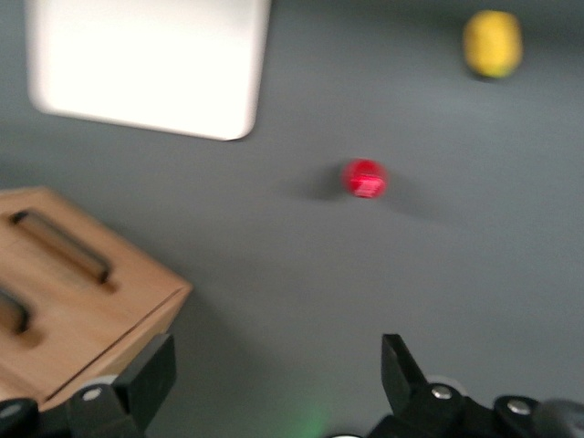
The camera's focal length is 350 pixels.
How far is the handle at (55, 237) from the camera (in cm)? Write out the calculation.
Real span ≈ 16.4 cm
Opposite edges: (18, 212), (108, 274)
Apparent span = √((108 − 18)² + (274 − 212)²) = 109 px
Depth = focal length × real span ÷ apparent span = 350 × 16.4 ÷ 109 = 52.7 cm
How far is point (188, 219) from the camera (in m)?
0.623
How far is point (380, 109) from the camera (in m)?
0.547
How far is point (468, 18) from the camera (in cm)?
50.6
